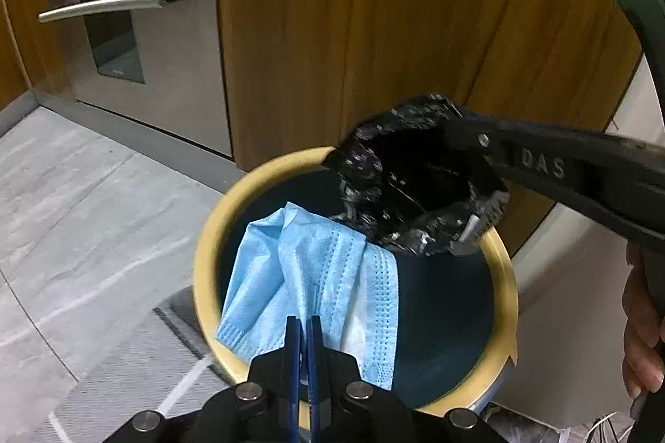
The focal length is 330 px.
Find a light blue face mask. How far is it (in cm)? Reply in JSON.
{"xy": [305, 267], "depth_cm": 13.8}
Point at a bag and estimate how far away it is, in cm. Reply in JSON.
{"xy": [390, 166], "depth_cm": 19.2}
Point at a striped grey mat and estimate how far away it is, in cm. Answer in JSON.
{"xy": [134, 378], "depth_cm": 20.7}
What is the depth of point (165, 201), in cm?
62.3
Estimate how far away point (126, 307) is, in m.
0.487
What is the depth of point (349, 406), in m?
0.074
